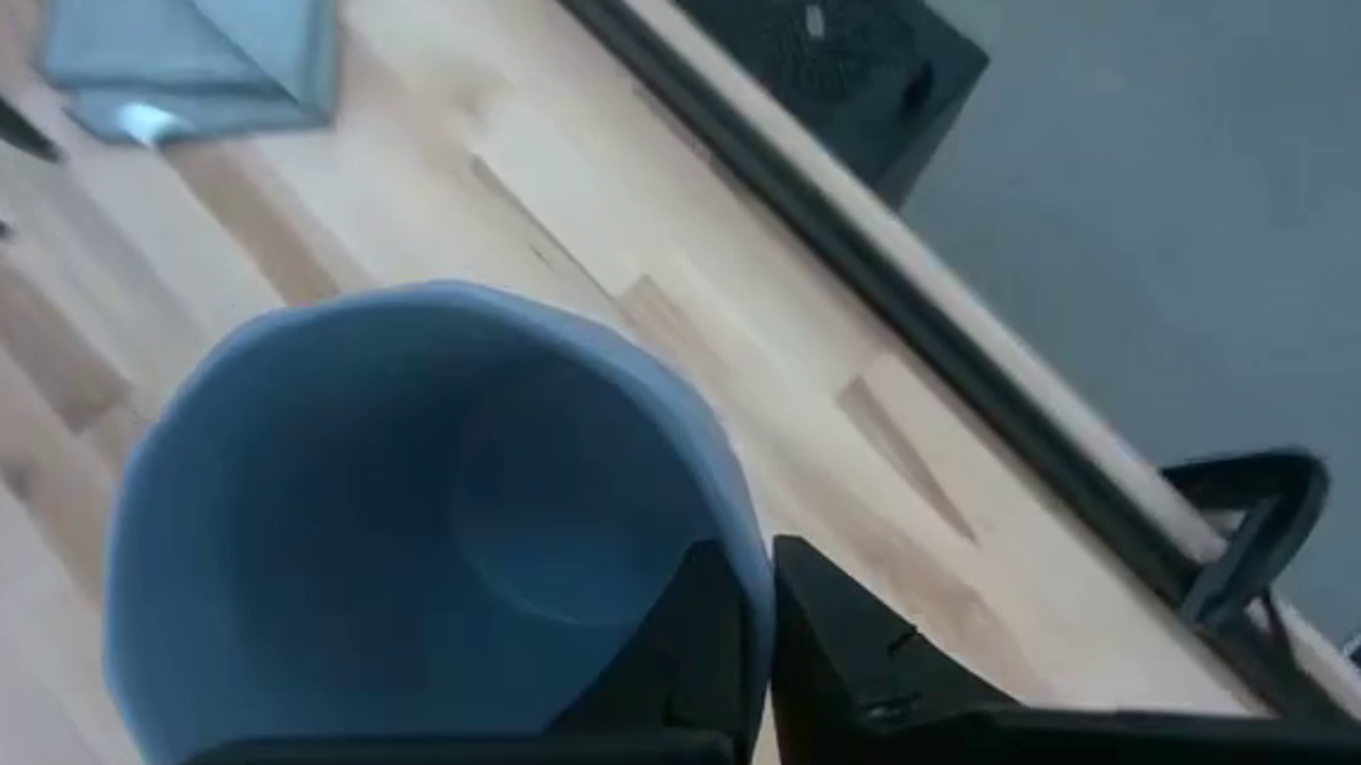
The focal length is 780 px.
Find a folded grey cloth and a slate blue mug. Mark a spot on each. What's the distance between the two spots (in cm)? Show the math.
Folded grey cloth: at (195, 56), depth ≈ 42.7 cm
Slate blue mug: at (408, 519), depth ≈ 15.4 cm
Difference in the image plane ≈ 30.8 cm
Depth difference = 42.7 - 15.4 = 27.3 cm
Distance = sqrt(difference in the image plane^2 + depth difference^2) = sqrt(30.8^2 + 27.3^2) = 41.2 cm
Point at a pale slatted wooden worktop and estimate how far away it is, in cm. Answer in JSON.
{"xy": [607, 274], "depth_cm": 41.4}
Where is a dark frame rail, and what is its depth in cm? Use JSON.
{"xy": [897, 274], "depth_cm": 39.4}
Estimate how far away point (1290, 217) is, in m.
1.26
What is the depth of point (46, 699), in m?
0.39
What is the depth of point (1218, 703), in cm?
37.0
